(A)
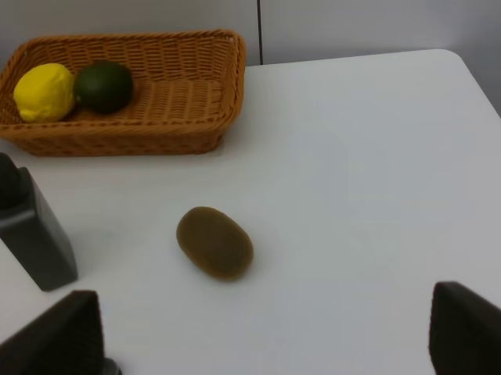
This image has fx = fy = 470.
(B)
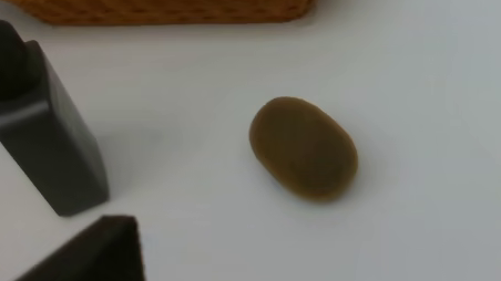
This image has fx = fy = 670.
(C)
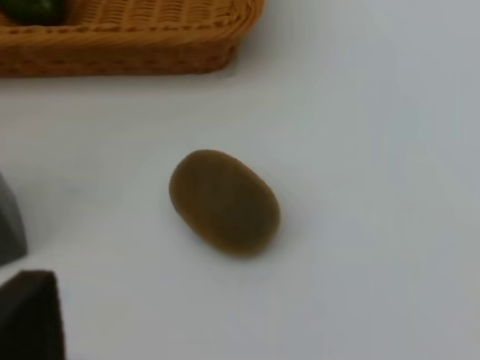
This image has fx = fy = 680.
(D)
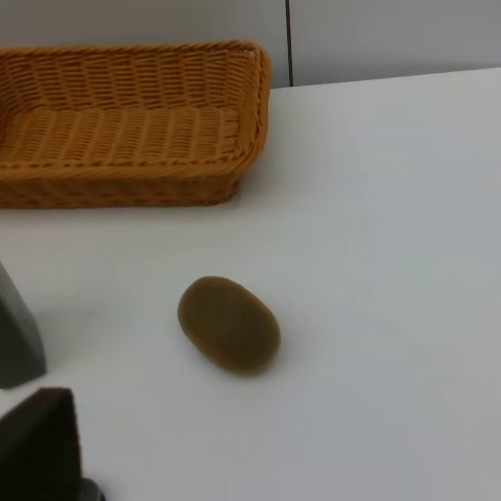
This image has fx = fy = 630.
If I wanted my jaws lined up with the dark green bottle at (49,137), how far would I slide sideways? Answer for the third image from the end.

left by 0.176 m

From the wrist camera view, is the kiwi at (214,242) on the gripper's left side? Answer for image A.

yes

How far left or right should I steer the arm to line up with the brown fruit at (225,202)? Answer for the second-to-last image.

left by 0.033 m

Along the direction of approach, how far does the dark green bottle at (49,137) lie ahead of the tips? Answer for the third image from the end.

approx. 0.245 m

